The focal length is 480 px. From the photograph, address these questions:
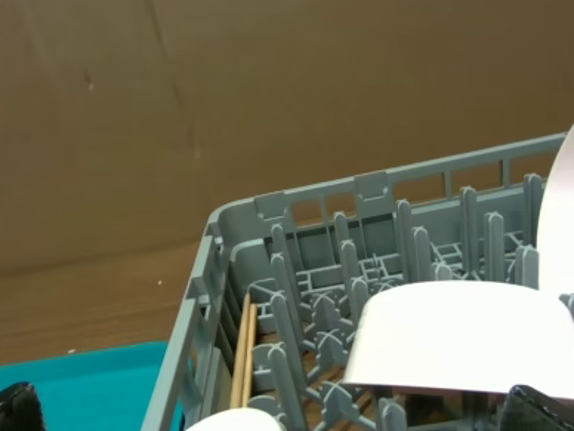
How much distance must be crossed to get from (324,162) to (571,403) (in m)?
0.441

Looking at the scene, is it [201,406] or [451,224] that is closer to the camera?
[201,406]

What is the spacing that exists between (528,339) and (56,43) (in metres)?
0.569

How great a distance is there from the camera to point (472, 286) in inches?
8.85

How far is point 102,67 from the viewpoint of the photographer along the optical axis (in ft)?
1.845

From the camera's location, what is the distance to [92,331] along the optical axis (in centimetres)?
49.2

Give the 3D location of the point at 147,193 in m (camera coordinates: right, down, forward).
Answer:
(-0.183, -0.029, 0.624)

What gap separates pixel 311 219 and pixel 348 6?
0.245 meters

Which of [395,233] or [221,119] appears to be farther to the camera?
[221,119]

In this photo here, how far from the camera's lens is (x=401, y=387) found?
7.88 inches

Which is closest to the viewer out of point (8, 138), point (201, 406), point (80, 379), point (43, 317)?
point (201, 406)

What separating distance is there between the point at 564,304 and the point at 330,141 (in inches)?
14.99

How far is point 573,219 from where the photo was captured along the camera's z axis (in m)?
0.301

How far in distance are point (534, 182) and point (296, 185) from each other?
0.282m

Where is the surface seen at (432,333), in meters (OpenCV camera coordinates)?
(0.063, 0.052, 0.210)

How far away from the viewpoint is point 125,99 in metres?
0.578

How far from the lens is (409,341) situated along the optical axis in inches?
8.39

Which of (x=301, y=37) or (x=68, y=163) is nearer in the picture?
(x=301, y=37)

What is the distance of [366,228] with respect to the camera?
0.454 metres

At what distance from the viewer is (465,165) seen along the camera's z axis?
43.5cm

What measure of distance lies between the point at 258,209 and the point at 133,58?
25.7cm

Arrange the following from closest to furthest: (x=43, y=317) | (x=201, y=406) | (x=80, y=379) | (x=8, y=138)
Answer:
1. (x=201, y=406)
2. (x=80, y=379)
3. (x=43, y=317)
4. (x=8, y=138)

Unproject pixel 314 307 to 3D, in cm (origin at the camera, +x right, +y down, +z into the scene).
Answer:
(2.3, 7.7, 40.0)
